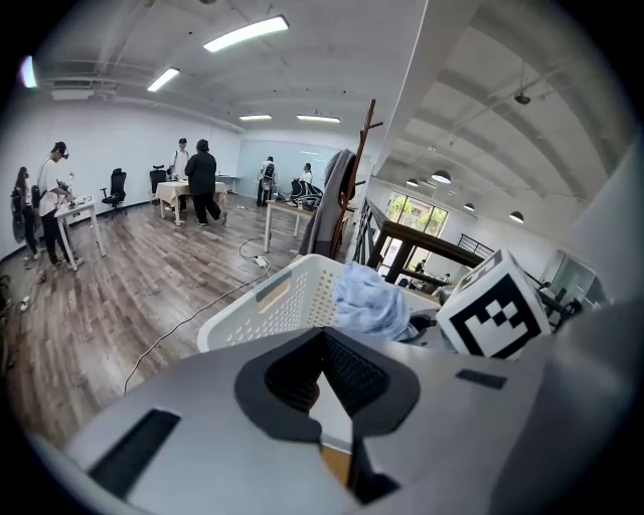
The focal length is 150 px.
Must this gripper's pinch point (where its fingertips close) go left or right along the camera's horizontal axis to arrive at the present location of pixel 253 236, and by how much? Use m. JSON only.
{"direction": "left", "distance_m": 1.277}

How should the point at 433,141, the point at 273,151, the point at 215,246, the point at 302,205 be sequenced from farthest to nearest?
1. the point at 273,151
2. the point at 433,141
3. the point at 215,246
4. the point at 302,205

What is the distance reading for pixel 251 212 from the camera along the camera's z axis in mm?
3948

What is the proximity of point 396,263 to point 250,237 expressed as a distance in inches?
98.88

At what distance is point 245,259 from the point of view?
1.998 meters

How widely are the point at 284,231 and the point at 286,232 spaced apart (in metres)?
0.071

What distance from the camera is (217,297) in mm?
1329

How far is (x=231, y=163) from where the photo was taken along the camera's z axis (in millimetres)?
5103

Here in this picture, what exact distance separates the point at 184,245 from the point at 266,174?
349.1 centimetres

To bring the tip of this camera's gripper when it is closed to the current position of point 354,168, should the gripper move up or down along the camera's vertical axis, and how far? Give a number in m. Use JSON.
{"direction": "up", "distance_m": 0.595}

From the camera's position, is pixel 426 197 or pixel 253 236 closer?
pixel 253 236

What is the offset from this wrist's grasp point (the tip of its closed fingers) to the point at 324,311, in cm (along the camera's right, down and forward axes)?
(0.0, 8.3, 24.8)

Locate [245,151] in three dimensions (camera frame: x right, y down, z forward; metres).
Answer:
(-3.068, -4.209, 5.012)

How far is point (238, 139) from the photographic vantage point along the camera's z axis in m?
4.865

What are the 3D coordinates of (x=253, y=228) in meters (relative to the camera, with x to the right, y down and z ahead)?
(-1.424, -0.564, 2.981)

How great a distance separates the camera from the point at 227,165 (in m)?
4.962

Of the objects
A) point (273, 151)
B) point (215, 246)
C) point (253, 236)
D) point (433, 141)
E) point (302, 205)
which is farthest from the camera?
point (273, 151)

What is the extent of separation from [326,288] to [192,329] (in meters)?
1.347

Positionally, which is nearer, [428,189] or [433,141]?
[433,141]

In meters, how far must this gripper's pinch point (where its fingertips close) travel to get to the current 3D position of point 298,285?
0.198

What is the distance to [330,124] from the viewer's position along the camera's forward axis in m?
4.069

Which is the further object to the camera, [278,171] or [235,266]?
[278,171]

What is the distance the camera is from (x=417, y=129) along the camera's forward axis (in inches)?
123.34

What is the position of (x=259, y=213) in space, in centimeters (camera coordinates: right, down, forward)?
(-174.4, -118.2, 399.3)

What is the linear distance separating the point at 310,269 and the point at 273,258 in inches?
78.15

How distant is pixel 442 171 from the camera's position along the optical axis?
2.965 meters

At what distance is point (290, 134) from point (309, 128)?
0.734 metres
